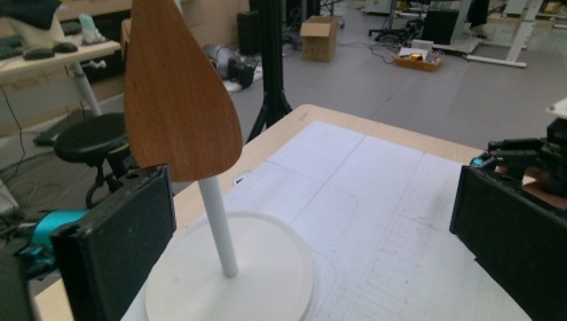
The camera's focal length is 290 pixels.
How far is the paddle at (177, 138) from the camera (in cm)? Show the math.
Actual span ~ 8.7 cm
Edge pixels: (129, 138), (241, 138)
Span in pixels = 241 - 129 = 112 px
Distance = focal length * actual span / span in pixels = 290 * 8.7 / 112 = 22.5 cm
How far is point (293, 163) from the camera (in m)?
0.57
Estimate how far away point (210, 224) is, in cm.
30.8
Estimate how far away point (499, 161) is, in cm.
37.7
